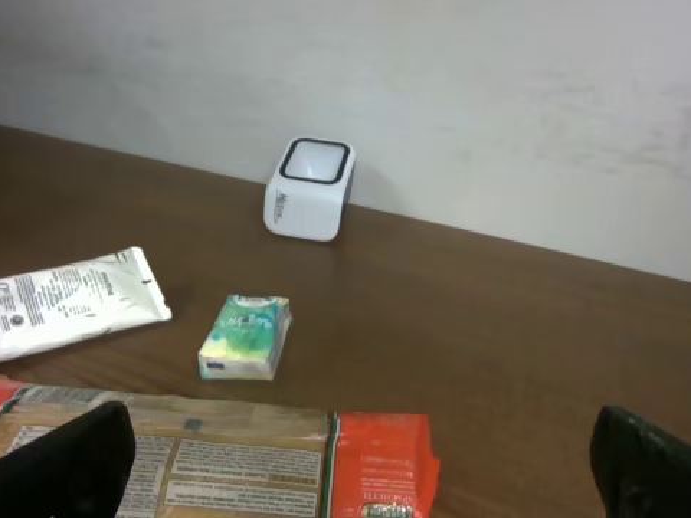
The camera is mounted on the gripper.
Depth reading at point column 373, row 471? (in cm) 25
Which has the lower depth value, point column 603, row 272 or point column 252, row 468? point column 252, row 468
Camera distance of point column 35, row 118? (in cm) 81
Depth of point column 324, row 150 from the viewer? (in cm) 58
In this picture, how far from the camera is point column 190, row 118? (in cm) 70
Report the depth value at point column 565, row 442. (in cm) 32
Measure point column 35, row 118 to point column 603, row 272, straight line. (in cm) 92
